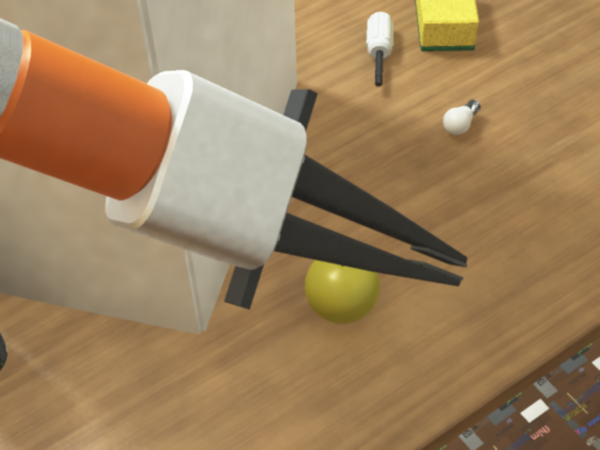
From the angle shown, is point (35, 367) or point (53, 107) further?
point (35, 367)

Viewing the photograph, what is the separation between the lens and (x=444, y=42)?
102.6cm

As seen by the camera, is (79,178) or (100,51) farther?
(100,51)

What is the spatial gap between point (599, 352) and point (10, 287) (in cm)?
119.7

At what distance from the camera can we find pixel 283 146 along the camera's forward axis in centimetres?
40.3

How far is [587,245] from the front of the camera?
2.858 feet

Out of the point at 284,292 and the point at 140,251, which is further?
the point at 284,292

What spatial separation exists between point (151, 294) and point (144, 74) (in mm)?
244

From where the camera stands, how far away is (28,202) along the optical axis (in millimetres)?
735

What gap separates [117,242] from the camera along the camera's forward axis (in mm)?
747

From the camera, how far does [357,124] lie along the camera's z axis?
0.97m

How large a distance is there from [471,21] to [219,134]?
0.68m

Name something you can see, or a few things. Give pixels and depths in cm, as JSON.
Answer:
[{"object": "bulb", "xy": [460, 117], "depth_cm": 93.9}]

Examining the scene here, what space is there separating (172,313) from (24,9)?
1.000ft

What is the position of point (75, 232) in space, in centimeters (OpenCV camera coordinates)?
(-17.0, 0.5, 75.0)

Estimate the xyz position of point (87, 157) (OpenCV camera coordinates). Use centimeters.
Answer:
(-7.7, -2.5, 35.9)

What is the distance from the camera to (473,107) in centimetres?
95.8

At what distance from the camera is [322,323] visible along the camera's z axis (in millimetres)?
826
